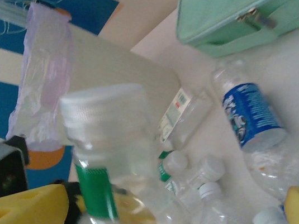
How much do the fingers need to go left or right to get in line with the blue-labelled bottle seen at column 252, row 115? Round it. 9 cm right.
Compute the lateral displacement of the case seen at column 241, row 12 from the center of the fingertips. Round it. Close to 8 cm right.
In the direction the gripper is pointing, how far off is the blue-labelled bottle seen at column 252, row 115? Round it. That'd be 17 cm.
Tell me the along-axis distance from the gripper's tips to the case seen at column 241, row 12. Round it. The case seen at column 241, row 12 is 24 cm ahead.
